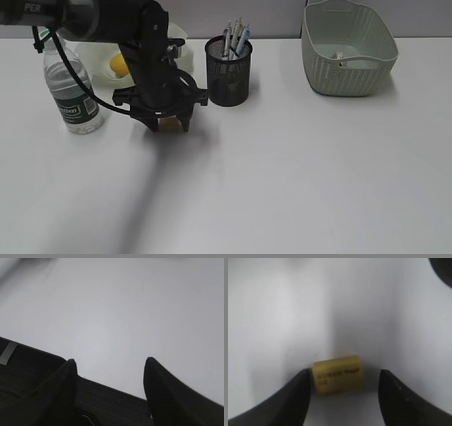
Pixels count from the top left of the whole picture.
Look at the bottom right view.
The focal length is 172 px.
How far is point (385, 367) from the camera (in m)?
0.129
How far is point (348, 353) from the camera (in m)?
0.128
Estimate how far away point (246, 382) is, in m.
0.132
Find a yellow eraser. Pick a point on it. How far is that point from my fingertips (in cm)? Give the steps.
Where the fingertips would meet: at (343, 382), depth ~ 12.0 cm
Yellow eraser: at (338, 376), depth ~ 11.6 cm
Forward = object depth - fingertip depth = 11.6 - 12.0 = -0.4 cm
Right of the fingertips ~ -0.4 cm
Down from the fingertips ~ -0.5 cm
Straight-line distance = sqrt(forward**2 + right**2 + down**2) = sqrt((-0.4)**2 + (-0.4)**2 + (-0.5)**2) = 0.8 cm
